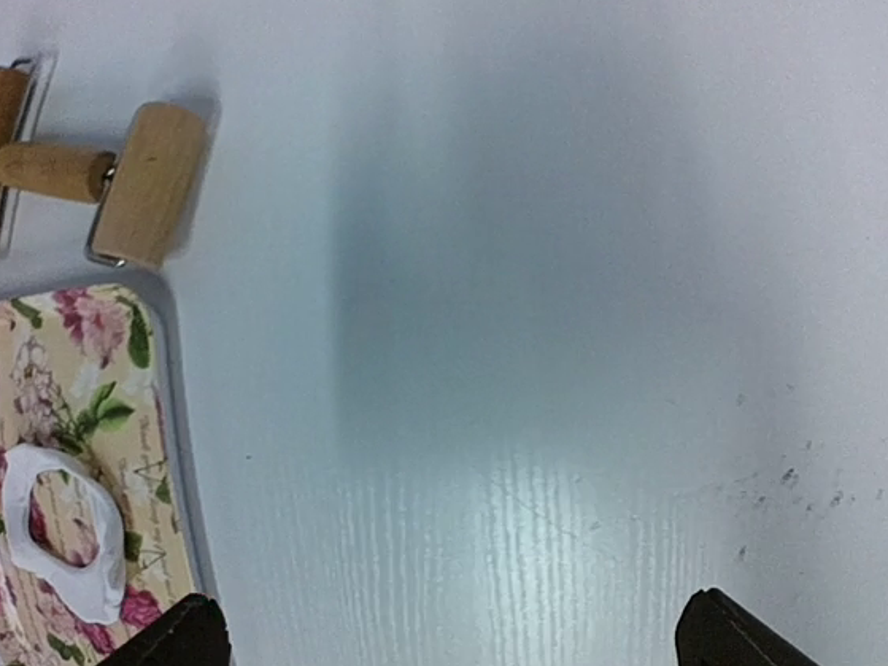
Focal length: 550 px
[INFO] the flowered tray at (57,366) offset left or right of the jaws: left by 19.8 centimetres
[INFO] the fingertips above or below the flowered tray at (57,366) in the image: below
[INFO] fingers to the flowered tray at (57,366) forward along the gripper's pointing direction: 13.3 centimetres
